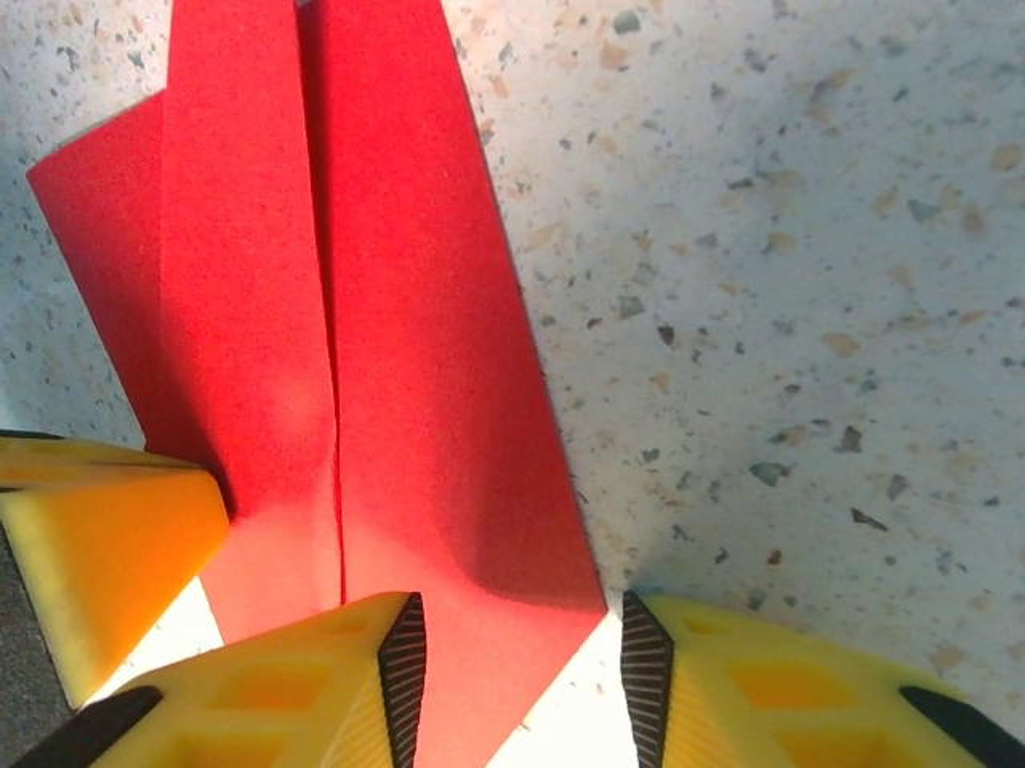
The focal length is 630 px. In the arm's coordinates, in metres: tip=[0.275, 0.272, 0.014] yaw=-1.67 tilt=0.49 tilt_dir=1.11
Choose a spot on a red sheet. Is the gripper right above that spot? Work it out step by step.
Red sheet: at (460, 516)
Going straight down, the gripper lands at: (541, 600)
Error right in the picture ≈ -0.014 m
Error up in the picture ≈ 0.012 m
Picture right, in the arm's axes = (cos(yaw), sin(yaw)) = (cos(-1.67), sin(-1.67)) = (-0.099, -0.995)
Picture up, in the arm's axes = (-sin(yaw), cos(yaw)) = (0.995, -0.099)
Move = error right × picture right + error up × picture up = -0.014 × (-0.099, -0.995) + 0.012 × (0.995, -0.099) = (0.013, 0.013) m
New position = tip + move = (0.275, 0.272) + (0.013, 0.013) = (0.288, 0.285) m
Distance to move = √(0.013² + 0.013²) = 0.018 m
Lined up (within 0.02 m)? 0.018 < 0.02, so yes
